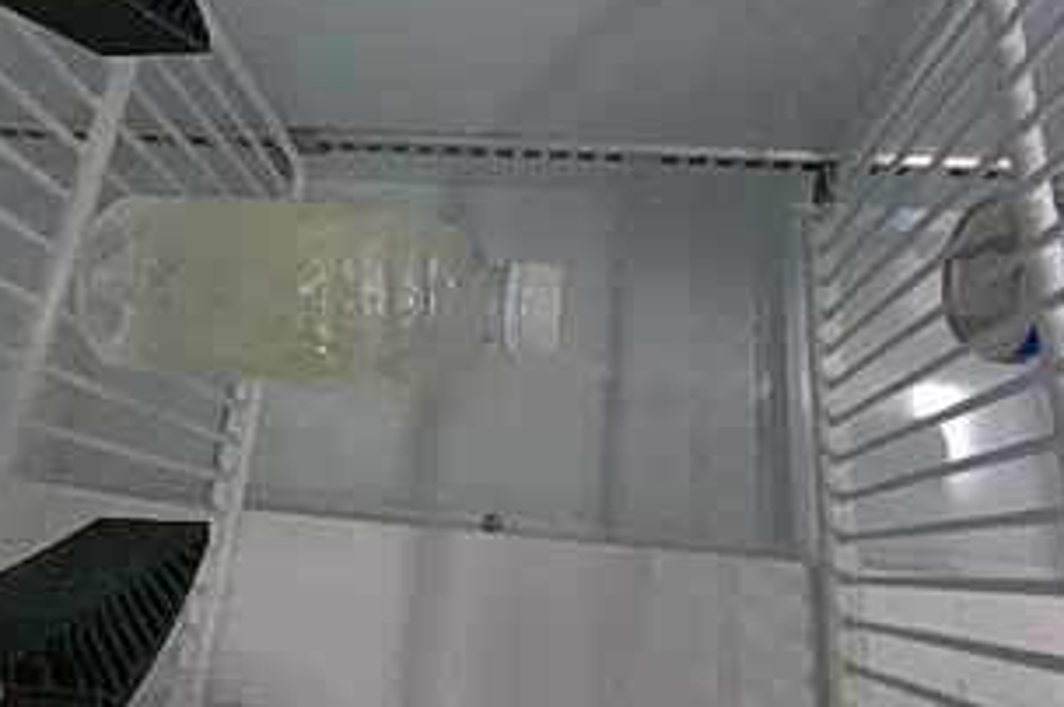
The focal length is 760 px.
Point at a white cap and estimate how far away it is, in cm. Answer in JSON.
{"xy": [533, 278], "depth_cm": 23.5}
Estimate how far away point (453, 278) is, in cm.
23.0
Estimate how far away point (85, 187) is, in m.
0.23
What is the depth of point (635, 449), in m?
0.38
